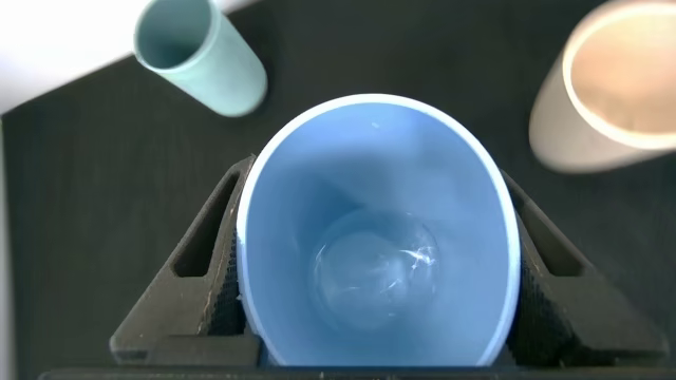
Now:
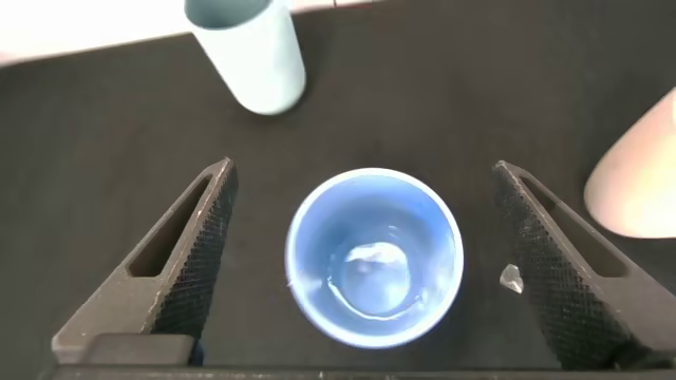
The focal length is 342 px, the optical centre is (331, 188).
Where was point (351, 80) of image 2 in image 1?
[308, 67]
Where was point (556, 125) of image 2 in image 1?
[500, 76]
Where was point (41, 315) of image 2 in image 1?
[102, 317]
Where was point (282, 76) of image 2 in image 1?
[242, 83]
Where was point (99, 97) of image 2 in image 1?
[93, 125]
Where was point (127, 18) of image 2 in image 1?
[94, 46]
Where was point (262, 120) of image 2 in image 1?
[236, 122]
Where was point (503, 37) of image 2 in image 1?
out of view
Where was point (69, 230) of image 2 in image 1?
[102, 247]
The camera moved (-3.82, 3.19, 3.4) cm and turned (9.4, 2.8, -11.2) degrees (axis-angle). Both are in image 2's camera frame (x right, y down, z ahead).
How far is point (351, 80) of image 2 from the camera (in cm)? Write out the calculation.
Match in image 1: (308, 67)
Lens distortion: small
Without the rotation = (308, 67) rotated by (-9.4, -2.8, 11.2) degrees = (310, 123)
Parallax in y = 123 − 80 = 43 px
Pixels from centre = 123 − 188 = -65 px
Depth = (focal length × move down − pixels from centre × move ahead) ÷ parallax = (342 × 3.19 − (-65) × 3.4) ÷ 43 = (1090.98 − (-221)) ÷ 43 = 1311.98 ÷ 43 = 30.5 cm
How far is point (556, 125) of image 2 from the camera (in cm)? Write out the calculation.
Match in image 1: (500, 76)
Lens distortion: small
Without the rotation = (500, 76) rotated by (-9.4, -2.8, 11.2) degrees = (487, 168)
Parallax in x = 487 − 556 = -69 px
Pixels from centre = 487 − 331 = 156 px
Depth = (focal length × move right − pixels from centre × move ahead) ÷ parallax = (342 × (-3.82) − 156 × 3.4) ÷ (-69) = (-1306.44 − 530.4) ÷ (-69) = -1836.84 ÷ (-69) = 26.6 cm
